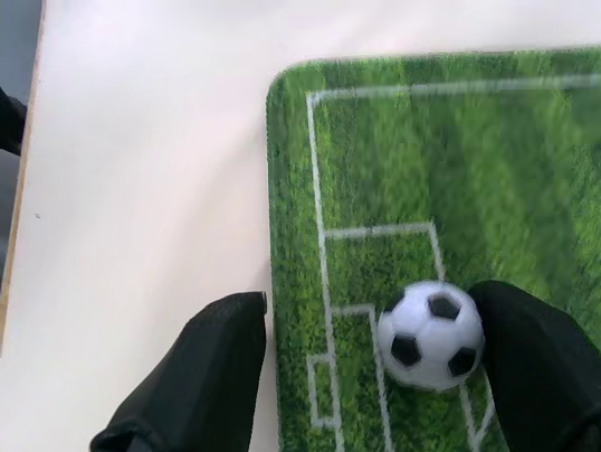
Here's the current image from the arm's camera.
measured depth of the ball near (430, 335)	3.4 in.
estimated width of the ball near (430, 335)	0.8 in.
